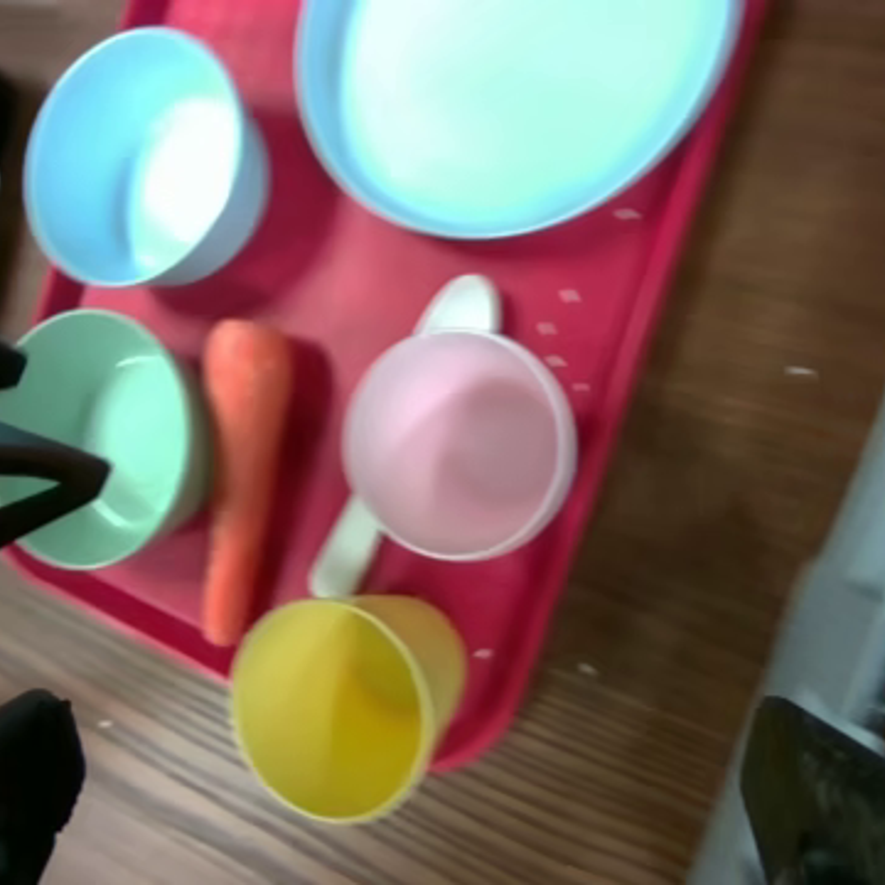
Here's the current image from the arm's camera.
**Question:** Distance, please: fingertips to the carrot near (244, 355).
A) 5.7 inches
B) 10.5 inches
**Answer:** B)

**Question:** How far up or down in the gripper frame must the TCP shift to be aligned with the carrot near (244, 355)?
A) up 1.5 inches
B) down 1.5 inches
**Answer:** B)

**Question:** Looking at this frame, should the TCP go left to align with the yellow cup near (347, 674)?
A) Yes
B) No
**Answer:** A)

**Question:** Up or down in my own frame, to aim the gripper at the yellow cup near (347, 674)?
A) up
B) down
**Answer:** B)

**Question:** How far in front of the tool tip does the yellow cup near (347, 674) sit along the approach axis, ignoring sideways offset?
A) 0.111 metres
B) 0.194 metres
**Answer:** B)

